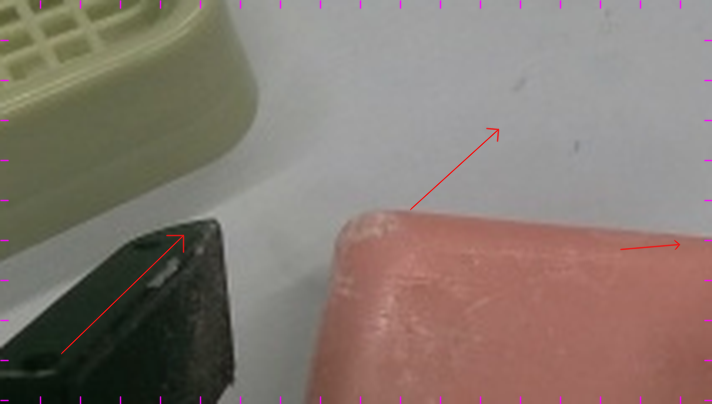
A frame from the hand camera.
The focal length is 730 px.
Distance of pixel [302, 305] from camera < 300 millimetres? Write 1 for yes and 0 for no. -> 1
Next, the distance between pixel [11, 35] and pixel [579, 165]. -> 128 millimetres or so.
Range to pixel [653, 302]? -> It's about 107 millimetres away.
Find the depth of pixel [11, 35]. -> Roughly 167 millimetres from the viewpoint.
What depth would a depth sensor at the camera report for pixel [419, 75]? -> 176 millimetres, roughly.
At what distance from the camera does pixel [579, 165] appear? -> 158 millimetres from the camera.
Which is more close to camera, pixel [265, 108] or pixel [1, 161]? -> Pixel [1, 161] is closer to the camera.
